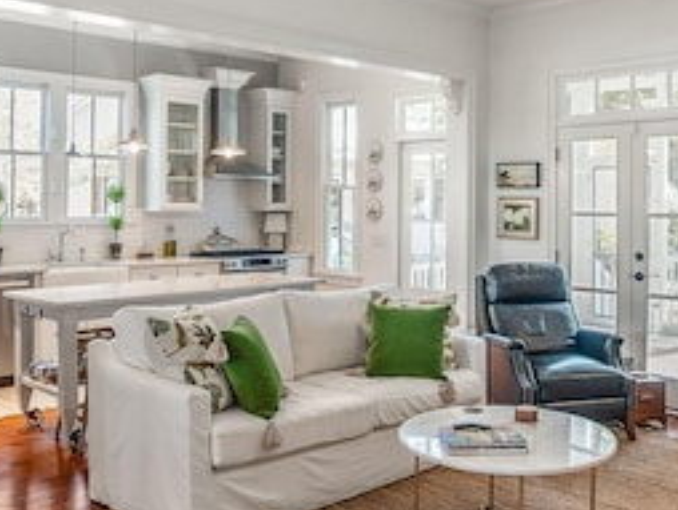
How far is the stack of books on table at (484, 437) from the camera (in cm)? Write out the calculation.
Endpoints: (441, 438), (526, 438)
Real size ≈ 33.9 cm
Size in the image = 526 - 441 = 85 px
Focal length ≈ 810 px
Distance = focal length · real size / size in the image = 810 · 33.9 / 85 = 323.0 cm
